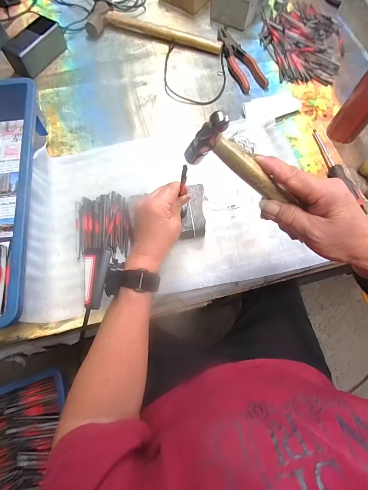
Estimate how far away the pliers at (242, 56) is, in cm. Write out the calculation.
Opposite edges: (221, 28), (265, 90)
Real span across the view: about 17.7 cm
Span in pixels = sqrt((265 - 221)^2 + (90 - 28)^2) = 76 px
Focal length: about 250 px
Distance = focal length * real span / span in pixels = 250 * 17.7 / 76 = 58.2 cm
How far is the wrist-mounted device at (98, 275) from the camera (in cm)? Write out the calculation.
Opposite edges: (97, 248), (97, 309)
Real span across the view: about 7.1 cm
Span in pixels = 309 - 248 = 61 px
Distance = focal length * real span / span in pixels = 250 * 7.1 / 61 = 29.1 cm
